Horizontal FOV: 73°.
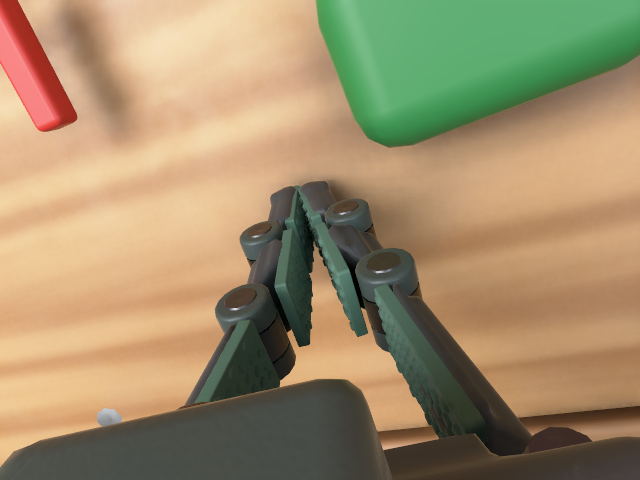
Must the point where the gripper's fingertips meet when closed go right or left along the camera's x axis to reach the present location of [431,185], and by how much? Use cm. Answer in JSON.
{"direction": "right", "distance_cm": 4.7}

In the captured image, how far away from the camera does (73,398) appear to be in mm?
278

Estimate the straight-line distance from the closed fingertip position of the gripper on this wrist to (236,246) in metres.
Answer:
0.05

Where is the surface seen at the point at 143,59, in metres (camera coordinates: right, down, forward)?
(-0.074, -0.076, 0.181)

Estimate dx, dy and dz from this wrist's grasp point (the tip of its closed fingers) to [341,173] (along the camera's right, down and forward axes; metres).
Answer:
(0.010, -0.023, 0.010)

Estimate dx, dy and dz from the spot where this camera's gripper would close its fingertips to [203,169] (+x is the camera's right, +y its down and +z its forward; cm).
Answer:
(-5.2, -2.6, 2.3)

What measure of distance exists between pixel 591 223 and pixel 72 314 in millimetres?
266

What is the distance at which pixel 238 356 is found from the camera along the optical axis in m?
0.10

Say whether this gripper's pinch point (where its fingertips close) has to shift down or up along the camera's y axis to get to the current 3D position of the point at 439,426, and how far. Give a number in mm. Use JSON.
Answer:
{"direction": "down", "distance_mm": 42}

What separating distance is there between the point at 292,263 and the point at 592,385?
159 millimetres

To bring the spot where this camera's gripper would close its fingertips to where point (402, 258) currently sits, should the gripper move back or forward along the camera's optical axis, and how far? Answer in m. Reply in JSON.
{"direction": "back", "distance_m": 0.060}

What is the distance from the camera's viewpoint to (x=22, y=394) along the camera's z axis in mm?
288

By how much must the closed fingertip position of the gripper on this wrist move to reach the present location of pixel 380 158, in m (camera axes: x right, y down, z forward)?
(0.026, -0.028, 0.004)

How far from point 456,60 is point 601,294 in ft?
0.41

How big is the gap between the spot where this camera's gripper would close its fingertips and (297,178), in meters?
0.03

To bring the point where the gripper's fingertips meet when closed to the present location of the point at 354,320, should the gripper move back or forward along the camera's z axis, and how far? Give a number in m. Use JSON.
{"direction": "back", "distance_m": 0.048}

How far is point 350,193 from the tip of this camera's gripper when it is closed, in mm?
24

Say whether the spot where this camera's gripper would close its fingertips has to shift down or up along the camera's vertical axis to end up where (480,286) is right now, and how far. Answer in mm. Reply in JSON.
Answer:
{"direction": "down", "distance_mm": 26}

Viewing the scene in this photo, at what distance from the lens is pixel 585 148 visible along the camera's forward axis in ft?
0.52

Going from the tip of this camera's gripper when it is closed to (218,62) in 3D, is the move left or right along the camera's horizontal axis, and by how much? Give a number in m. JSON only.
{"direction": "left", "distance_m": 0.040}
